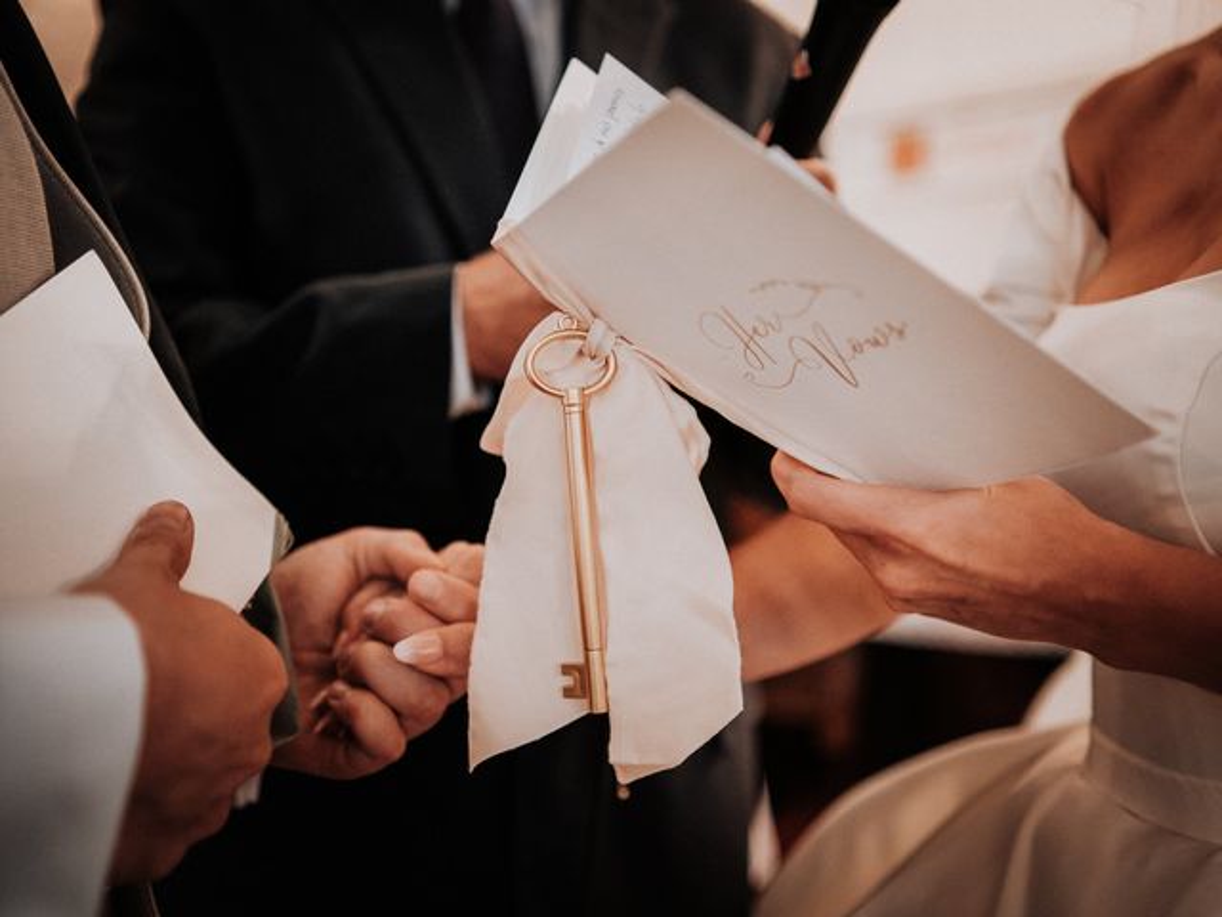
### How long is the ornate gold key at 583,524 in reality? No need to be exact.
11 cm

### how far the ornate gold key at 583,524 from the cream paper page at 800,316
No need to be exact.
8 cm

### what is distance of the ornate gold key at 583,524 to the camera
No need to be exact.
26 cm

